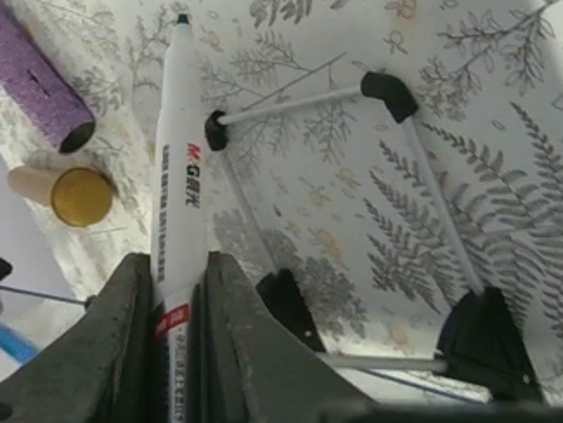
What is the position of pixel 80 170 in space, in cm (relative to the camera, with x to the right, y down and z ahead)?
(-16.1, -3.2, 58.3)

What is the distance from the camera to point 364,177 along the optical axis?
1.138 ft

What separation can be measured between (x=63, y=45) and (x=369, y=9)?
31.9 cm

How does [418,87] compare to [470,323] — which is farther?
[470,323]

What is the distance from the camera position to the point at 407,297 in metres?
0.37

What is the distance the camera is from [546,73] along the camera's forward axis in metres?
0.25

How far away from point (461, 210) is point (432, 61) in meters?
0.06

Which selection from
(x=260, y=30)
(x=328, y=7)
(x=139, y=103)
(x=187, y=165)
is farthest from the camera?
(x=139, y=103)

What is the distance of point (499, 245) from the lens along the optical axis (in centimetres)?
30.5

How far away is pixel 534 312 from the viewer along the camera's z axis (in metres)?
0.31

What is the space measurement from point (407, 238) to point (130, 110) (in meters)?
0.24

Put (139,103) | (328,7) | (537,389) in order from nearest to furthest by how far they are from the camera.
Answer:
1. (328,7)
2. (537,389)
3. (139,103)

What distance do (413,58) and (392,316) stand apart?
5.81 inches

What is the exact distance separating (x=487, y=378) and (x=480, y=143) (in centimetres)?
9.9

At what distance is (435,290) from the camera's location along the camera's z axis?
35.0 cm

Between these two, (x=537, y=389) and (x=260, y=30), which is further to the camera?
(x=260, y=30)

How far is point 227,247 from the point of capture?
492 millimetres

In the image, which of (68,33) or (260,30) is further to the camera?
(68,33)

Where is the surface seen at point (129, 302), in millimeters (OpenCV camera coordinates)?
(-23, 13, 110)

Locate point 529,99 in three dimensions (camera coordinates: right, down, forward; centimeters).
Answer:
(8.1, -3.7, 25.9)

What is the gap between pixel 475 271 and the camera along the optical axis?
12.66 inches

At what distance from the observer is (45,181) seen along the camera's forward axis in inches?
24.94
